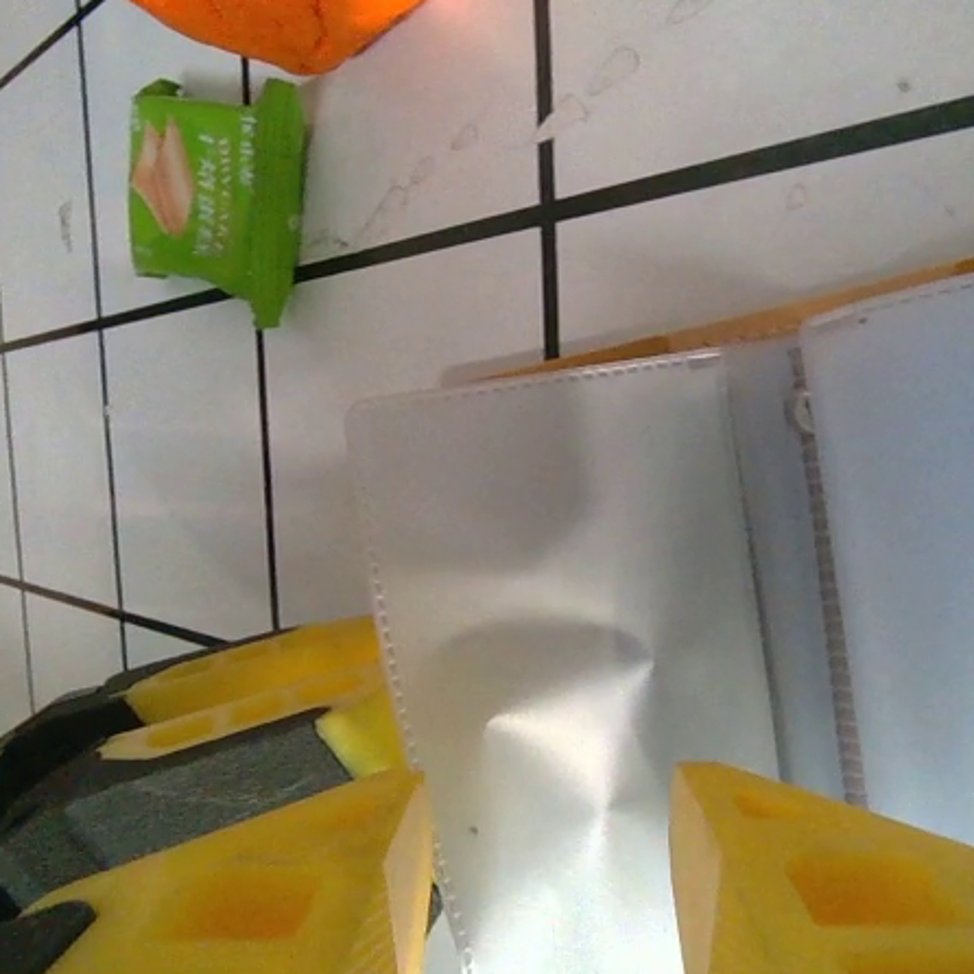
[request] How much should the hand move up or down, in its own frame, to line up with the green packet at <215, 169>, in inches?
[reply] Move the gripper 2.0 in up.
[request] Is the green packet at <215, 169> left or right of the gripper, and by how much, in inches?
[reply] Approximately 3.0 in to the left.
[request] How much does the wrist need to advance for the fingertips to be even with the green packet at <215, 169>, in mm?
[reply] Approx. 148 mm.
